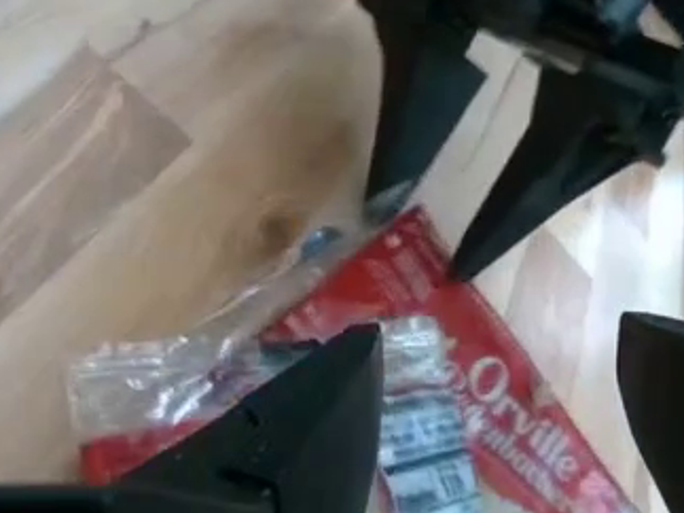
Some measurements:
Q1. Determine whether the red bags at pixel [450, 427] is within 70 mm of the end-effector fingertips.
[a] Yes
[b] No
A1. [b] No

